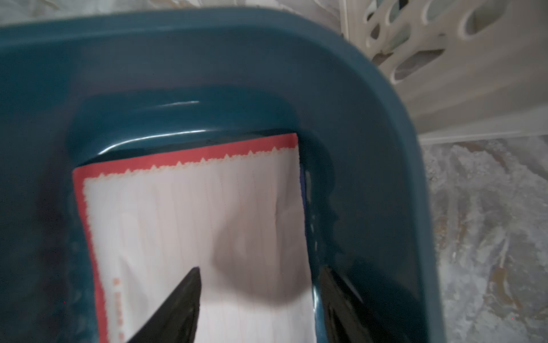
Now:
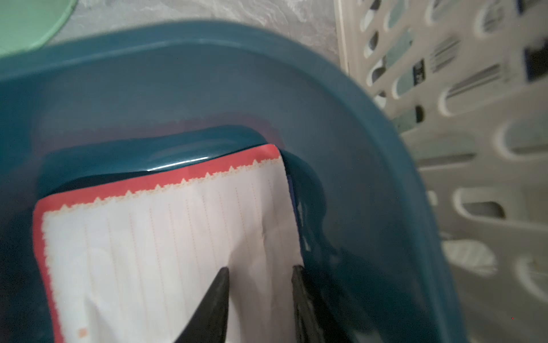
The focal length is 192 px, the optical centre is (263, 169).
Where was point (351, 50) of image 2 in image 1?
out of view
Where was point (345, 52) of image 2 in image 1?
out of view
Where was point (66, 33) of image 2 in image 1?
out of view
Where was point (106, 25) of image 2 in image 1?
out of view
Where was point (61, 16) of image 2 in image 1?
out of view
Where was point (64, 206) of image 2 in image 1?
moved
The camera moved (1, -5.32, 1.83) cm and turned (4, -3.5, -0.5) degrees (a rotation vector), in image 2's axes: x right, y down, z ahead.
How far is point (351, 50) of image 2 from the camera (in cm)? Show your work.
Match in image 1: out of view, so can't triangulate
Estimated depth ≈ 10.7 cm
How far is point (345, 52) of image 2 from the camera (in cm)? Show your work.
Match in image 1: out of view, so can't triangulate
Estimated depth ≈ 10.9 cm
